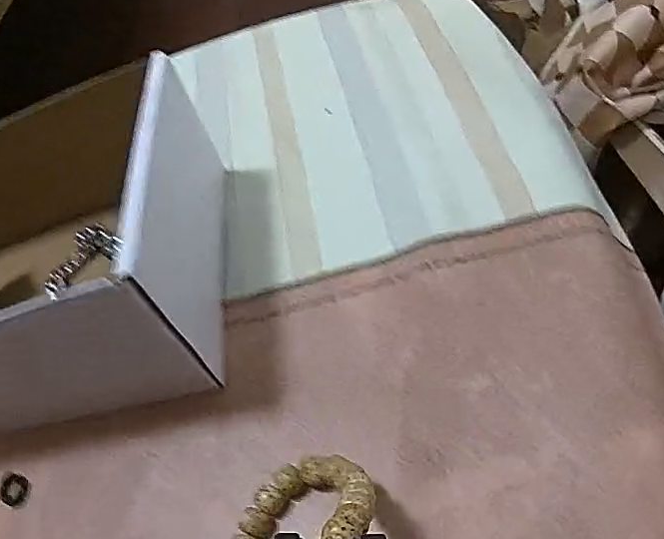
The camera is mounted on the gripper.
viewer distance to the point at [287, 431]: 20.1cm
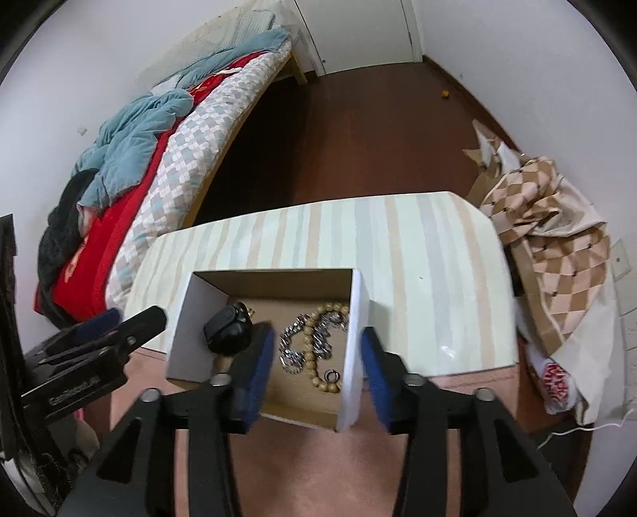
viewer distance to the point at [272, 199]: 103.1cm
